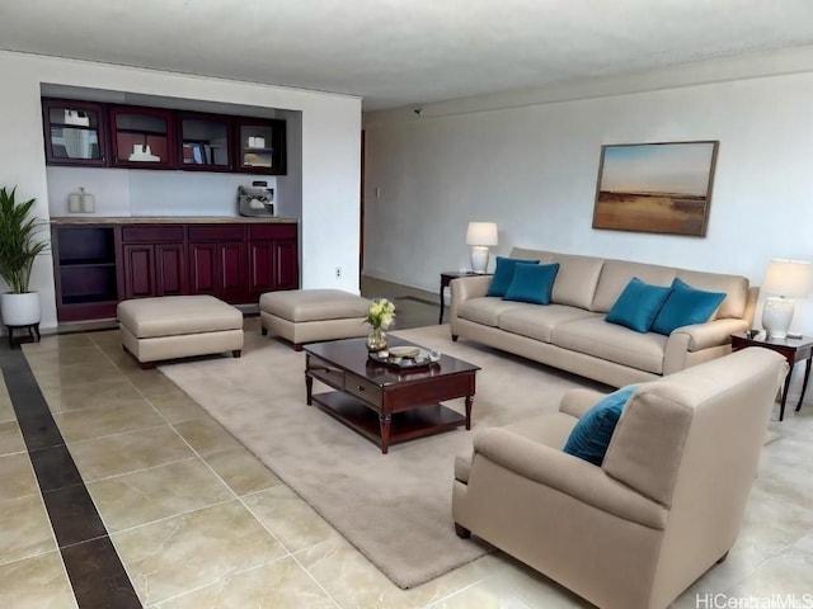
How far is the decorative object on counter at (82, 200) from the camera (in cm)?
619.5
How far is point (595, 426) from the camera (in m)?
1.998
